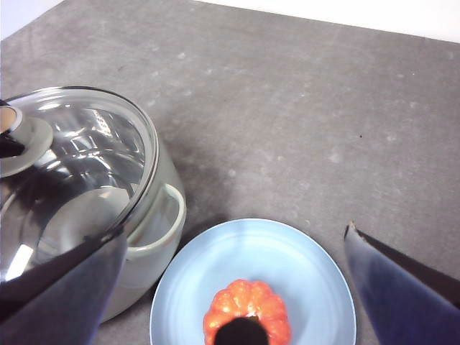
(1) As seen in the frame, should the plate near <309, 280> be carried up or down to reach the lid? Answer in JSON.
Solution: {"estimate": "up"}
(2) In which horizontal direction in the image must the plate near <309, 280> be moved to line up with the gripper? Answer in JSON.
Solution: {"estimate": "left"}
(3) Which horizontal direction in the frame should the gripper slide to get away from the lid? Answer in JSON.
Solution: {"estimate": "right"}
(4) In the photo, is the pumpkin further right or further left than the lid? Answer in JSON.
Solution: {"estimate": "right"}
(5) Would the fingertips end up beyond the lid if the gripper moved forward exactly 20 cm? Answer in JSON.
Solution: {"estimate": false}
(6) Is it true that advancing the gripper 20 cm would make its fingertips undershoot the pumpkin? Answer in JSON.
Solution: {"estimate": false}
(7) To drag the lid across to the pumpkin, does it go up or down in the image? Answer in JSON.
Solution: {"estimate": "down"}
